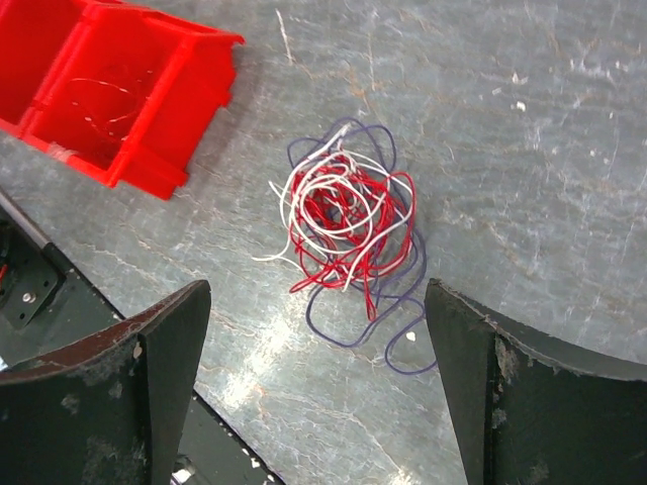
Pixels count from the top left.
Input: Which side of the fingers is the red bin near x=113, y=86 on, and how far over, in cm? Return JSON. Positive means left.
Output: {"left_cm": 19.9}
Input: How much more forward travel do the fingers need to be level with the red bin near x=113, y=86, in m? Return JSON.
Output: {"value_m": 0.286}
